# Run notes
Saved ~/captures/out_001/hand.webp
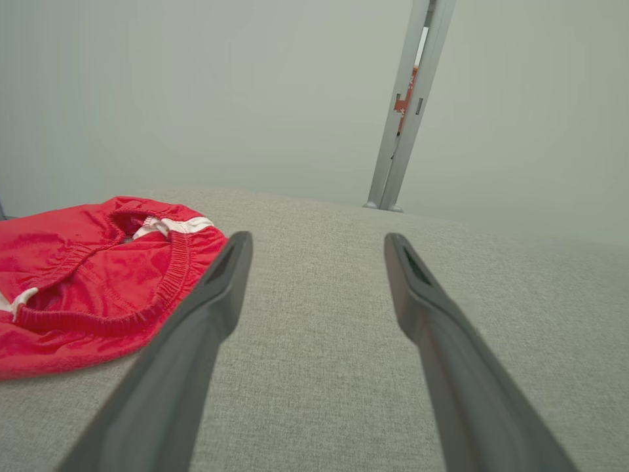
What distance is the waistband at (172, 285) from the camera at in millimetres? 256 millimeters
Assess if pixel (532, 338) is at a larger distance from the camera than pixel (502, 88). no
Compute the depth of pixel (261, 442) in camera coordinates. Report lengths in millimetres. 187 millimeters
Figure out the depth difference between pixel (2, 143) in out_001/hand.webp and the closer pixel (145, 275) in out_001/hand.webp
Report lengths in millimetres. 456 millimeters
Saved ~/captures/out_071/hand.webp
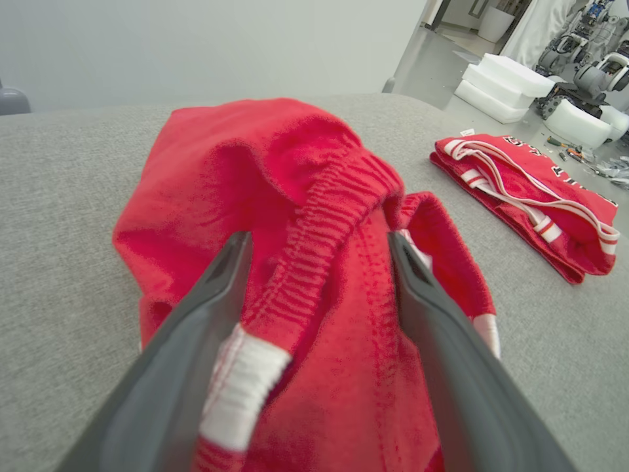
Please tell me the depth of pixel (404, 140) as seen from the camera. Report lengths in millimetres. 353 millimeters
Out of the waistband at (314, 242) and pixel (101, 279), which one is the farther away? pixel (101, 279)
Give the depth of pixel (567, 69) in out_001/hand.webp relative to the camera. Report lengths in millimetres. 651 millimeters
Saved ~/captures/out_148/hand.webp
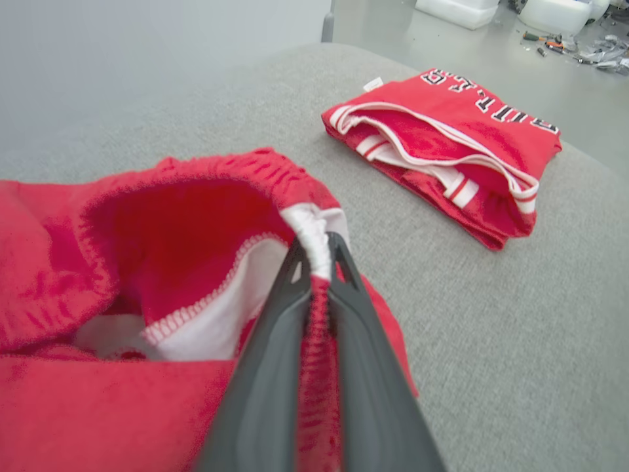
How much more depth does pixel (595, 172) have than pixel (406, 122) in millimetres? 72 millimeters
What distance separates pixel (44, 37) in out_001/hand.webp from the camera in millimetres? 619 millimeters
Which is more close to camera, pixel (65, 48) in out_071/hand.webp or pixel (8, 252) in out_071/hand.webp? pixel (8, 252) in out_071/hand.webp
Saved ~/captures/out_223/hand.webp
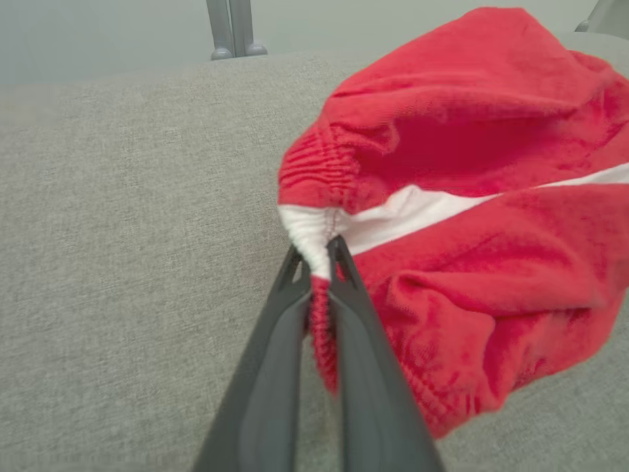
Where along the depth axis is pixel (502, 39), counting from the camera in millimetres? 171 millimeters
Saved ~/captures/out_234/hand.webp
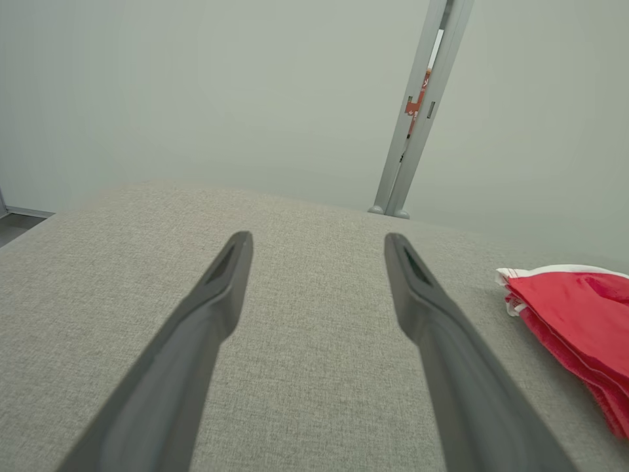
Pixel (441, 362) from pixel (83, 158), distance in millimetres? 929 millimeters
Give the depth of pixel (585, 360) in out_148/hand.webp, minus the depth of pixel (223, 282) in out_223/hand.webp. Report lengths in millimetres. 42 millimeters
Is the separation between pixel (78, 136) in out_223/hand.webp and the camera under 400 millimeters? yes
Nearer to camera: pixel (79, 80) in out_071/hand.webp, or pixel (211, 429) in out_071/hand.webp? pixel (211, 429) in out_071/hand.webp
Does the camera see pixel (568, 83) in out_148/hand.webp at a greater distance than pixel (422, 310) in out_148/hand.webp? yes
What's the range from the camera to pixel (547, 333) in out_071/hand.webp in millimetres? 211 millimeters
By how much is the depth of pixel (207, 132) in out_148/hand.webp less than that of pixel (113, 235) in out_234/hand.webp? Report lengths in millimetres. 50 millimeters
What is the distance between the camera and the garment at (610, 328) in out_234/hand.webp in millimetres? 248 millimeters
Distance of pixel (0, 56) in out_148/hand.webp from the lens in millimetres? 405 millimeters
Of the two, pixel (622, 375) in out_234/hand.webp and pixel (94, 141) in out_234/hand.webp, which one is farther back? pixel (94, 141) in out_234/hand.webp
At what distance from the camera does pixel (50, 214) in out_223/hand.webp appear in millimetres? 174 millimeters
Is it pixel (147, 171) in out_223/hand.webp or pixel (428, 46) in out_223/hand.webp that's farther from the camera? pixel (147, 171) in out_223/hand.webp
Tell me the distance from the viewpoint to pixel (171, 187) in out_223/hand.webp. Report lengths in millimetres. 190 millimeters
